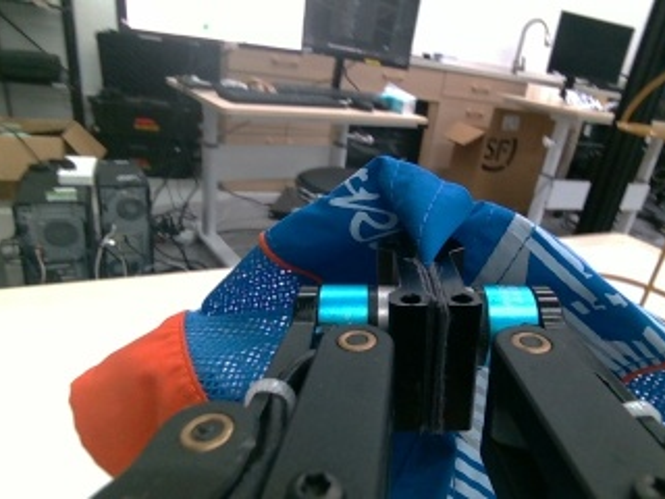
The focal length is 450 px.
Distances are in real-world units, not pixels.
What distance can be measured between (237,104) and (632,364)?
139.0 cm

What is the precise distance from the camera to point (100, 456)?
11.4 centimetres

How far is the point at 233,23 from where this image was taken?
1547 mm

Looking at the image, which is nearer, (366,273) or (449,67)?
(366,273)

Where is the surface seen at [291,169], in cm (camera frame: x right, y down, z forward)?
(-17.0, -34.6, 197.6)

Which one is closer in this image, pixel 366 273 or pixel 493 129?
pixel 366 273

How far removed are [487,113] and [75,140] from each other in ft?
7.805

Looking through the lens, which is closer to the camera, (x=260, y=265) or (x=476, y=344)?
(x=476, y=344)

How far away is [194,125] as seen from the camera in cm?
259.6

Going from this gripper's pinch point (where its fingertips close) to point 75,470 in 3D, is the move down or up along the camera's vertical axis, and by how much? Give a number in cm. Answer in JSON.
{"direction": "down", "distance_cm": 10.0}

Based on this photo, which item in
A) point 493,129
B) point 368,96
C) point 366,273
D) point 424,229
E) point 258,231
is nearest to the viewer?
point 424,229

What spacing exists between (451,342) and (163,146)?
276.7cm

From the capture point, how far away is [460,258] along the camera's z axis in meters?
0.115

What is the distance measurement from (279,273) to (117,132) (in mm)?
2733

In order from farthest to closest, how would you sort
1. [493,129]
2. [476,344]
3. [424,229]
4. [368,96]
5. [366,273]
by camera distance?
[493,129]
[368,96]
[366,273]
[424,229]
[476,344]

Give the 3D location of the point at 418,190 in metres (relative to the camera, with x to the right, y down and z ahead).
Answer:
(0.023, -0.016, 0.117)

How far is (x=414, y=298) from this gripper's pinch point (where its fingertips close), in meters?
0.025

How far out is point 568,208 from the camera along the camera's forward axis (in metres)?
2.255

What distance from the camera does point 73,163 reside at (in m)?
1.448

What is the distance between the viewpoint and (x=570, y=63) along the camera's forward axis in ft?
8.937

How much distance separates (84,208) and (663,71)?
165.7 centimetres

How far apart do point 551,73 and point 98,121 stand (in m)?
2.705

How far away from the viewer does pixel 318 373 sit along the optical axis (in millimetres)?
65

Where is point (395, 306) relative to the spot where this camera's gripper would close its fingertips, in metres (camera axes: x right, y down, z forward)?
(-0.008, 0.003, -0.028)

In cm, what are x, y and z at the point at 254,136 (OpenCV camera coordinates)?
(-40.3, -59.5, 241.6)

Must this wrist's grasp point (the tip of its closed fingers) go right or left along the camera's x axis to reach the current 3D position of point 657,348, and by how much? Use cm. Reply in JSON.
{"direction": "right", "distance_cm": 5.7}

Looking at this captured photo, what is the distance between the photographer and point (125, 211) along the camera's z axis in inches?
59.83
